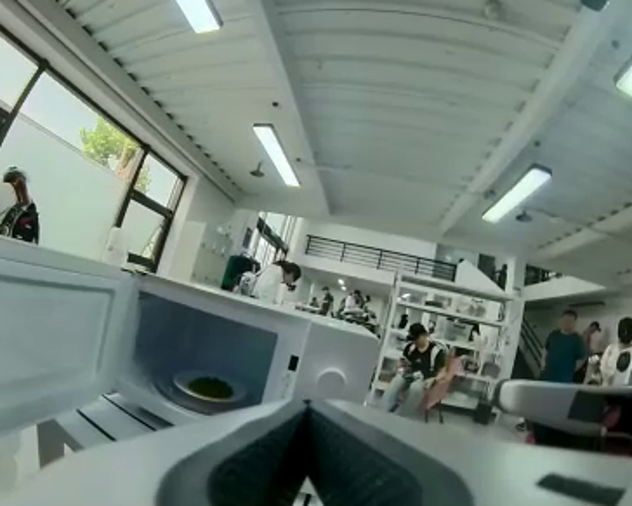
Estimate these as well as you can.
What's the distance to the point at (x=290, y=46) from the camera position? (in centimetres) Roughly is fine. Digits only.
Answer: 148
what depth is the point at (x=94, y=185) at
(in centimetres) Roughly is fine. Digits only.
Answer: 204
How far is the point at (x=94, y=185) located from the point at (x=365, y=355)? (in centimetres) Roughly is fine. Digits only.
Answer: 292
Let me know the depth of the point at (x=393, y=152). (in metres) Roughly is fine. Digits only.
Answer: 2.39
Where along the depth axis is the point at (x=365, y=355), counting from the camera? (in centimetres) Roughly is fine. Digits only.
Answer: 30
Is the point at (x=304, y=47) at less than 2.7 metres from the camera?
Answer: Yes.
